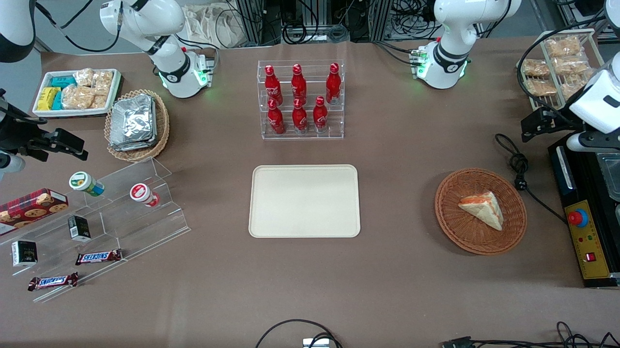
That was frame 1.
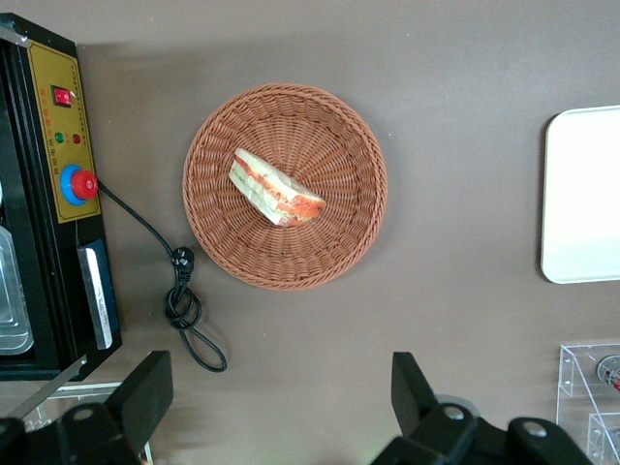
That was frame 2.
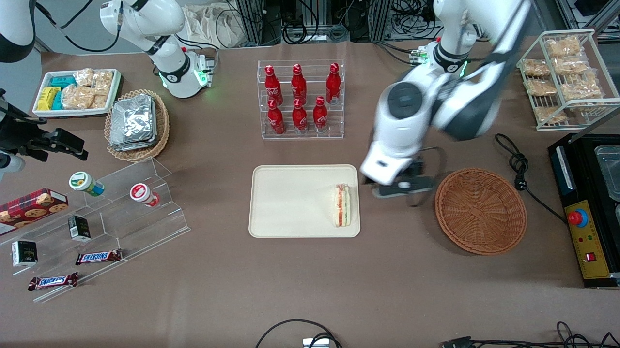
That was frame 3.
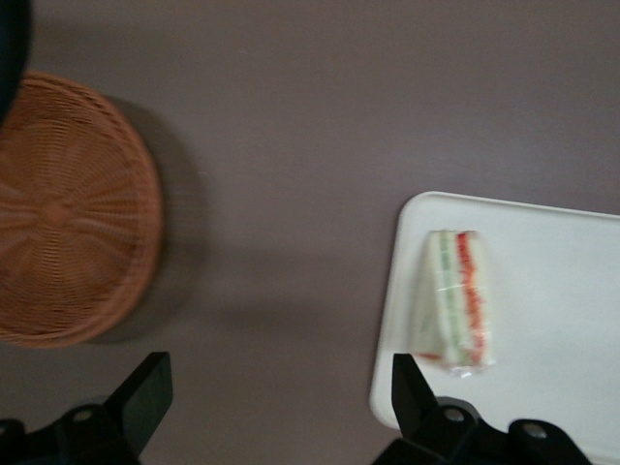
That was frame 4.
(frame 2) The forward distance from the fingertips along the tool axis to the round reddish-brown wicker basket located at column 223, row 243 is 41.2 cm.
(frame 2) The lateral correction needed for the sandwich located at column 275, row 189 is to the left.
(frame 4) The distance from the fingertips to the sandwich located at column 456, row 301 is 21.8 cm.
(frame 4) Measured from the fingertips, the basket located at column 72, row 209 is 38.9 cm away.
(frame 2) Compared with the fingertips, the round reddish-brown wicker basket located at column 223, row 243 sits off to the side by 12.2 cm to the left.
